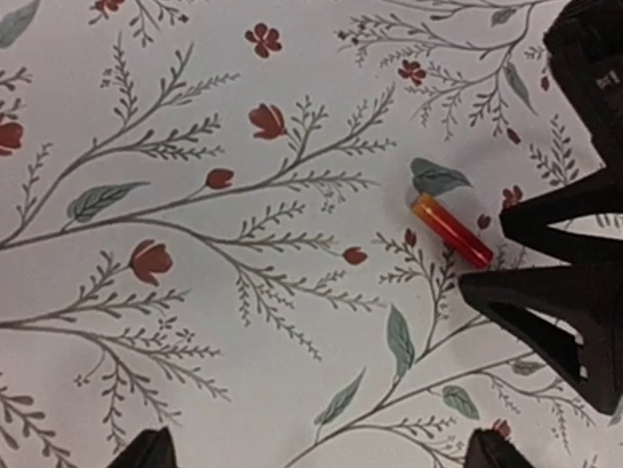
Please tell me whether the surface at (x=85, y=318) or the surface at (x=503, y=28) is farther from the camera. The surface at (x=503, y=28).
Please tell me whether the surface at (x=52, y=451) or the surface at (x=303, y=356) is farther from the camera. The surface at (x=303, y=356).
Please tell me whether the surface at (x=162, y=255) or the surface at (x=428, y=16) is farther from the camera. The surface at (x=428, y=16).
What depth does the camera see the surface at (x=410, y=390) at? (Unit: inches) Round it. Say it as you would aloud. Eight inches.
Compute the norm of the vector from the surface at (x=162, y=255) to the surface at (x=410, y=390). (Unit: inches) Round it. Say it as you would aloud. Four inches.
